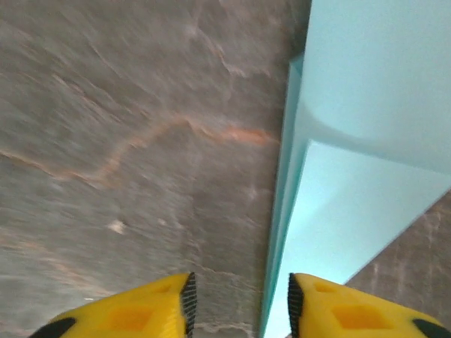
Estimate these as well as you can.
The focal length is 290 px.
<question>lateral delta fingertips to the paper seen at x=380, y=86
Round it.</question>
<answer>right by 7 centimetres</answer>
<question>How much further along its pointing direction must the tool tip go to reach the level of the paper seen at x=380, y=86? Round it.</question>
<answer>8 centimetres</answer>
